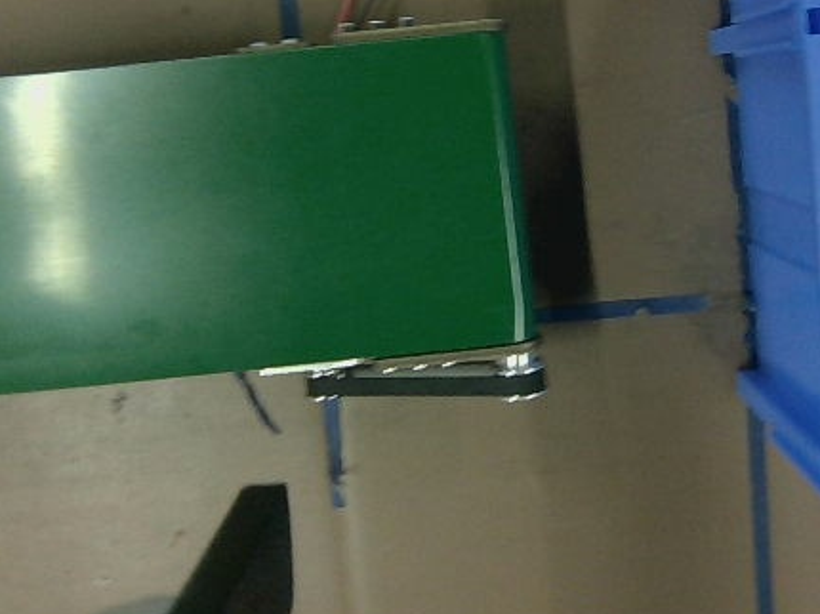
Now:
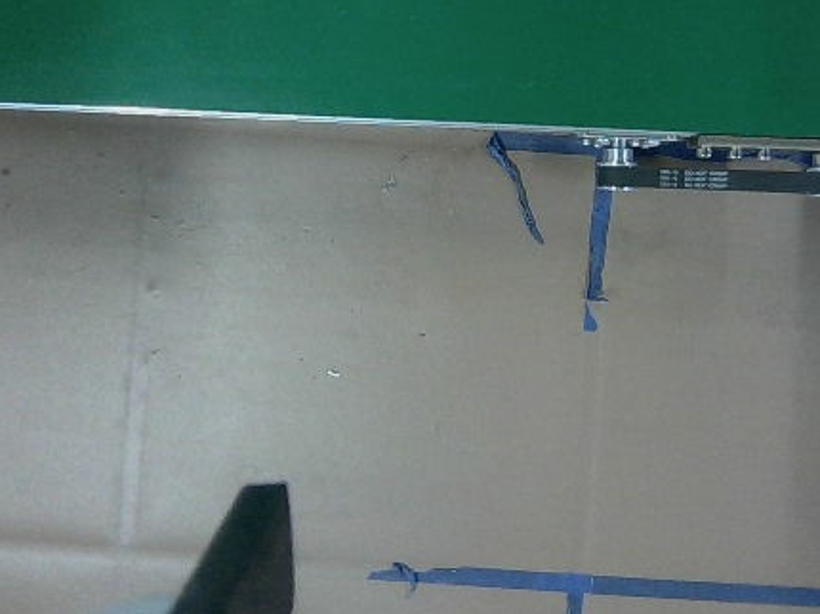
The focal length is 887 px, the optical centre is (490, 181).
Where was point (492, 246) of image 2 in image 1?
[232, 444]
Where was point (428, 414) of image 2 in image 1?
hidden
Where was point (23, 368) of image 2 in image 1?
out of view
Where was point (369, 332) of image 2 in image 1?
[128, 540]
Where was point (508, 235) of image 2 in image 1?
[245, 431]
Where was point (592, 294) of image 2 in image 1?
[336, 473]
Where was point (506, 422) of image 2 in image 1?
hidden
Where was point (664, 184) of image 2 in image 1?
[360, 394]
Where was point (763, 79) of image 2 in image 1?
[429, 296]
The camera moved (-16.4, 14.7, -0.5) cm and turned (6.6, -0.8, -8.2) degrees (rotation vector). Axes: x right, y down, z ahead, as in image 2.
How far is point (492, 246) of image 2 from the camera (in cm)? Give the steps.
Same point in image 1: (232, 444)
Lens distortion: small
With the camera's turn undone = (232, 444) rotated by (-6.6, 0.8, 8.2) degrees = (192, 517)
Parallax in x = 192 - 492 = -300 px
Pixels from centre = 192 - 490 = -298 px
Depth = (focal length * move right - pixels from centre * move ahead) / parallax = (887 * (-16.4) - (-298) * (-0.5)) / (-300) = (-14546.8 - 149) / (-300) = -14695.8 / (-300) = 49.0 cm
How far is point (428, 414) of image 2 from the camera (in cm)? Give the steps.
Same point in image 1: hidden, so can't triangulate
Estimated depth ≈ 48.5 cm
